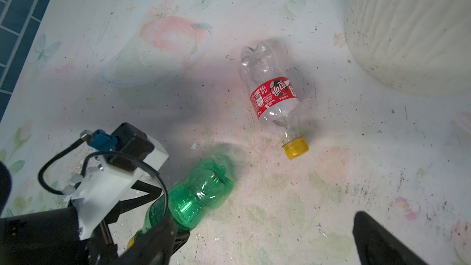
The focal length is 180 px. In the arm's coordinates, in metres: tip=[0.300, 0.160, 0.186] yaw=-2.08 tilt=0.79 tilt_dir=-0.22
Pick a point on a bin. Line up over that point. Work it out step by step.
Bin: pixel (432, 19)
Spot straight below the gripper: (294, 193)
Gap right in the picture ≈ 0.126 m
Gap up in the picture ≈ 0.131 m
Picture right, in the arm's axes = (cos(yaw), sin(yaw)) = (cos(-2.08), sin(-2.08)) = (-0.487, -0.873)
Picture up, in the arm's axes = (-sin(yaw), cos(yaw)) = (0.873, -0.487)
Move = gap right * picture right + gap up * picture up = 0.126 * (-0.487, -0.873) + 0.131 * (0.873, -0.487) = (0.053, -0.174) m
Target = tip + move = (0.300, 0.160) + (0.053, -0.174) = (0.353, -0.014) m
Distance to move = sqrt(0.053^2 + (-0.174)^2) = 0.182 m
Lined up before the move (within 0.02 m)? 0.182 >= 0.02, so no
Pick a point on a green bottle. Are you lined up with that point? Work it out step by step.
Green bottle: pixel (201, 196)
Spot straight below the gripper: (294, 193)
Gap right in the picture ≈ -0.111 m
Gap up in the picture ≈ -0.001 m
Picture right, in the arm's axes = (cos(yaw), sin(yaw)) = (cos(-2.08), sin(-2.08)) = (-0.487, -0.873)
Picture up, in the arm's axes = (-sin(yaw), cos(yaw)) = (0.873, -0.487)
Move = gap right * picture right + gap up * picture up = -0.111 * (-0.487, -0.873) + (-0.001) * (0.873, -0.487) = (0.053, 0.097) m
Target = tip + move = (0.300, 0.160) + (0.053, 0.097) = (0.353, 0.257) m
Distance to move = sqrt(0.053^2 + 0.097^2) = 0.111 m
Lined up (within 0.02 m)? 0.111 >= 0.02, so no
